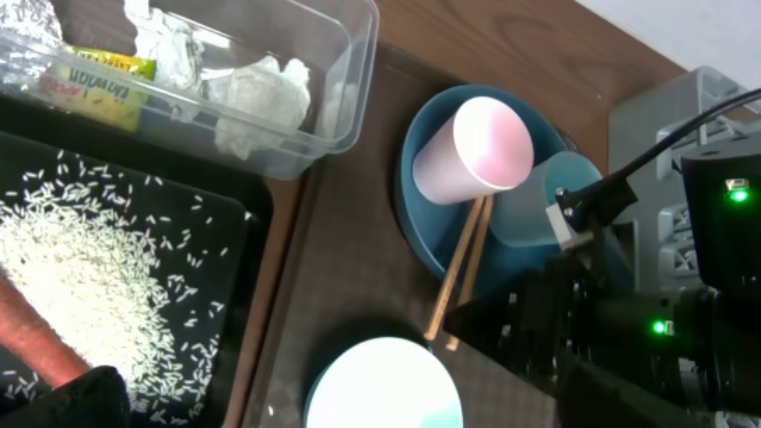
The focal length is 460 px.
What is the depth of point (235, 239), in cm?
34.9
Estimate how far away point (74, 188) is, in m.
0.32
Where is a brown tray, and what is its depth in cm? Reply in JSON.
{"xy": [358, 288], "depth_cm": 37.8}
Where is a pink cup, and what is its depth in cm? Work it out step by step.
Position in the image: (473, 161)
Opposite edges: (435, 203), (517, 116)
Apparent size = sqrt((517 - 435)^2 + (203 - 116)^2) = 120 px
Actual size ≈ 9.7 cm
Distance from the camera = focal length * actual size / apparent size = 460 * 9.7 / 120 = 37.2 cm
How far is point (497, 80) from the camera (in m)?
0.50
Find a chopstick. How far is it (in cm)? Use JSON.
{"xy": [480, 210], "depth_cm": 39.3}
